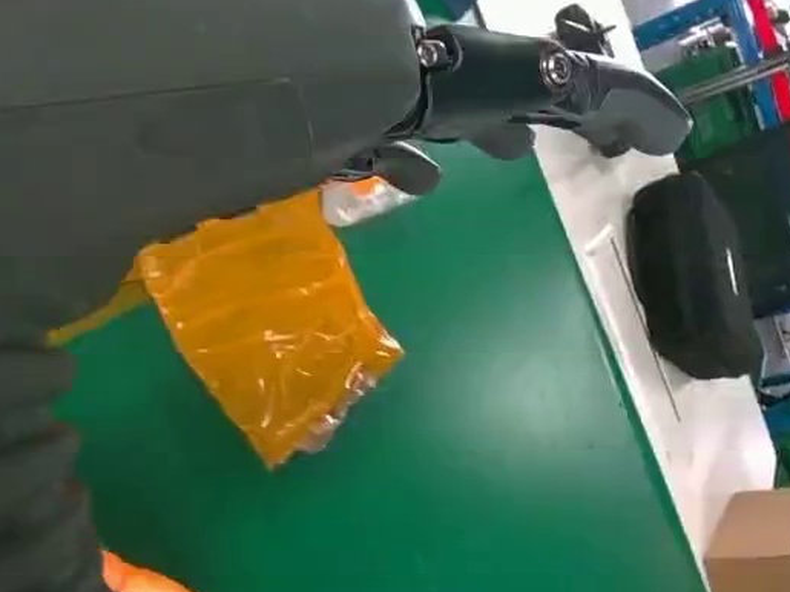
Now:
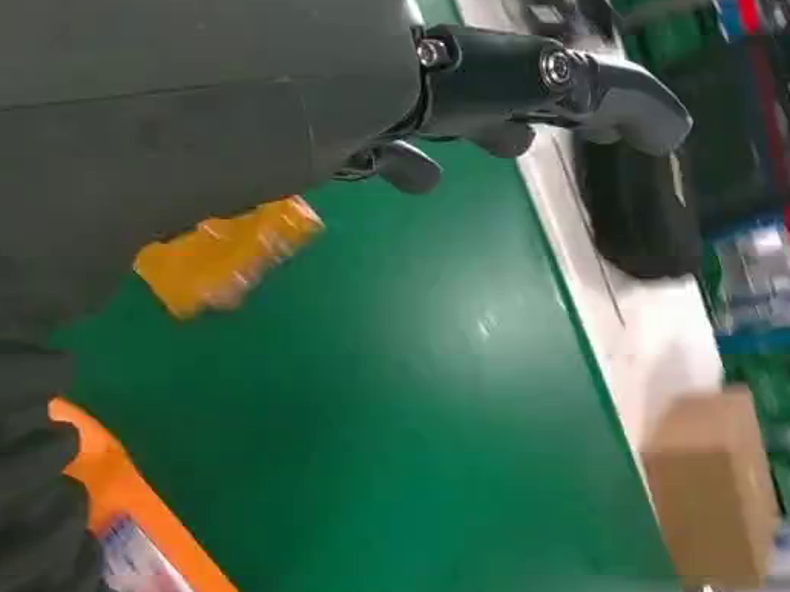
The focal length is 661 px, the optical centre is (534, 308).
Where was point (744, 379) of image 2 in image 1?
[788, 456]
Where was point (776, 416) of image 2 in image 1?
out of view
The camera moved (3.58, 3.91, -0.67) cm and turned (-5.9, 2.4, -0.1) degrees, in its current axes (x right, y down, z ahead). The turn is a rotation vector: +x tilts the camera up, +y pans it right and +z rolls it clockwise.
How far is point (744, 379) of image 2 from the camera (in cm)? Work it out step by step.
Same point in image 1: (788, 456)
Lens distortion: small
With the camera's turn undone = (788, 456) rotated by (5.9, -2.4, 0.1) degrees = (752, 385)
Shift in x = 752 - 744 = 8 px, too small to triangulate
Depth by eye ≈ 264.3 cm
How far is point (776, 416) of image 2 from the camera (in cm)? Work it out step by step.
Same point in image 1: out of view, so can't triangulate
Depth by eye ≈ 263.1 cm
